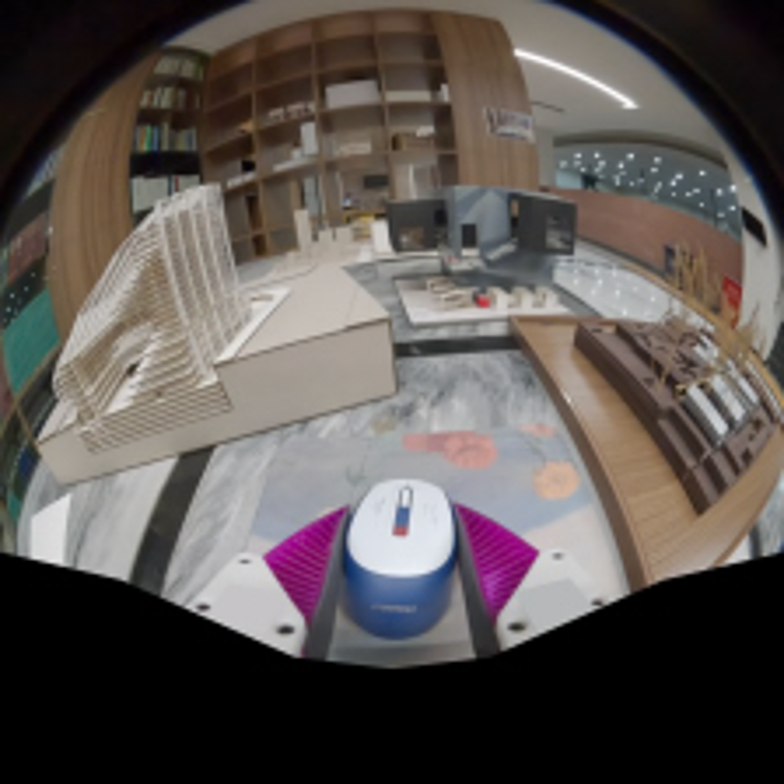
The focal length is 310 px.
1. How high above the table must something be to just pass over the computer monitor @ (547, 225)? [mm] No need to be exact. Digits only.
194
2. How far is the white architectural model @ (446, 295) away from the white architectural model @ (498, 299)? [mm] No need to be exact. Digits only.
87
